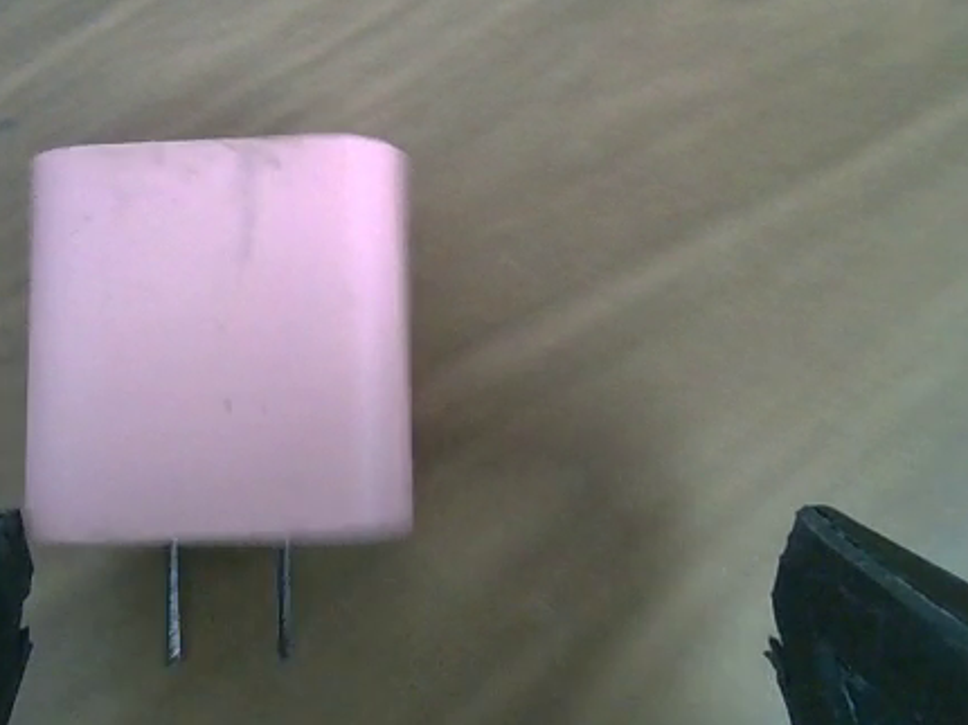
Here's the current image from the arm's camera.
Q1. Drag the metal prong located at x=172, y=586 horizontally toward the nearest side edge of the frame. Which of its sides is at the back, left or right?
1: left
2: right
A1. 2

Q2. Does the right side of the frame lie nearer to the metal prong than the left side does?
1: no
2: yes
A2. 1

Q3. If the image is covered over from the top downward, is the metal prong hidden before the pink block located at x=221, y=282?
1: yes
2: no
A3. 2

